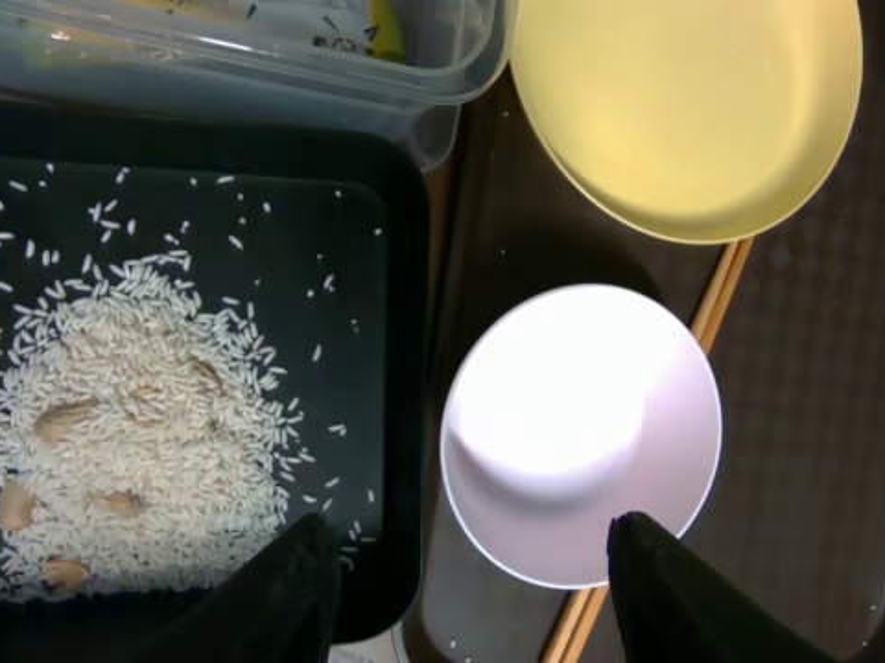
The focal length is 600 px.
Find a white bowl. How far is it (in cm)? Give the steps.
Pixel: (581, 426)
Opposite edges: (454, 510), (703, 356)
Size in the image = sqrt((703 - 454)^2 + (510 - 356)^2) = 293 px
Physical size: about 12.7 cm
Depth = focal length * physical size / size in the image = 600 * 12.7 / 293 = 26.0 cm
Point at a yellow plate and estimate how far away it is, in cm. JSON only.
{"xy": [688, 93], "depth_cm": 28.8}
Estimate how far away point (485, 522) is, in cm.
25.3
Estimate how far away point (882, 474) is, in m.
0.335
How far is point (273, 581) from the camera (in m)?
0.073
